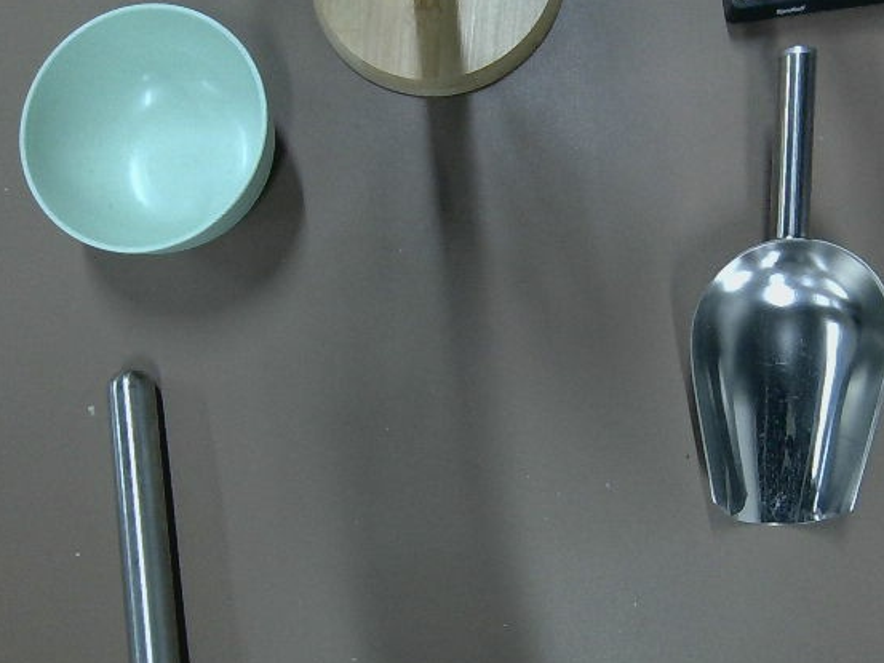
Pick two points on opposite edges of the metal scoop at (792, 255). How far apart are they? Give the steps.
Real size ≈ 23.2 cm
Edge pixels: (792, 48), (792, 521)
Size in pixels = 521 − 48 = 473 px
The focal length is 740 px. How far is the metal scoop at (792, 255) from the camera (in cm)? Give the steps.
Depth = focal length × real size / size in pixels = 740 × 23.2 / 473 = 36.3 cm
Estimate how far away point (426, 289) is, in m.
0.416
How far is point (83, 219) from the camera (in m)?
0.392
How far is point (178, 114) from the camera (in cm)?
42.9
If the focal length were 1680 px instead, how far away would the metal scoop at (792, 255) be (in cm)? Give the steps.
Depth = focal length × real size / size in pixels = 1680 × 23.2 / 473 = 82.4 cm
